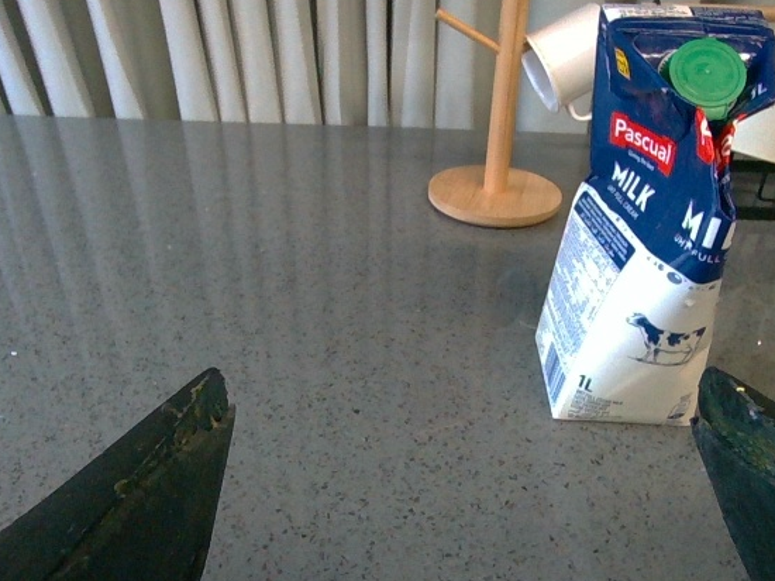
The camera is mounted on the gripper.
Lateral offset, tool tip to the carton located at 643,220?
Right 9.7 centimetres
How far does the camera sit from the carton located at 643,220?
About 24.6 centimetres
